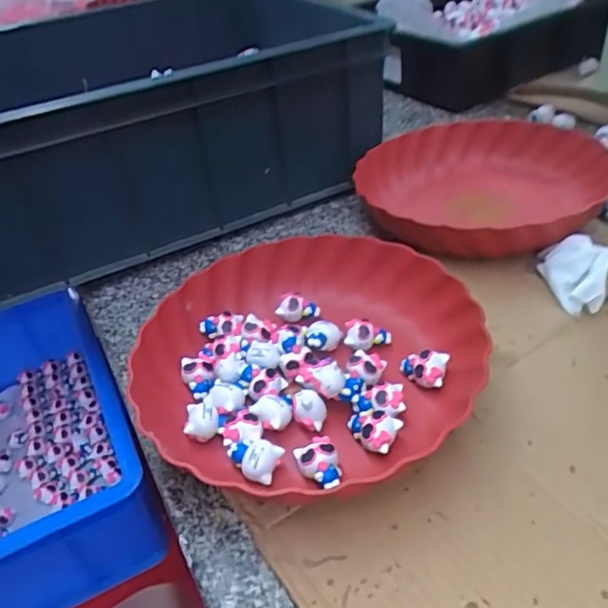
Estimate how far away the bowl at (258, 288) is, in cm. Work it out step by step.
Endpoints: (128, 366), (488, 366)
Real span ≈ 25.9 cm
Apparent span = 488 - 128 = 360 px
Focal length ≈ 580 px
Distance = focal length * real span / apparent span = 580 * 25.9 / 360 = 41.7 cm
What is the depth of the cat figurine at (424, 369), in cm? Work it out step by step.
Endpoints: (399, 369), (447, 369)
Real span ≈ 3.4 cm
Apparent span = 447 - 399 = 48 px
Distance = focal length * real span / apparent span = 580 * 3.4 / 48 = 41.1 cm
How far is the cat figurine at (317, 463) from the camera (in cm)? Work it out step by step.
Endpoints: (312, 438), (336, 487)
Real span ≈ 3.4 cm
Apparent span = sqrt((336 - 312)^2 + (487 - 438)^2) = 55 px
Distance = focal length * real span / apparent span = 580 * 3.4 / 55 = 35.9 cm
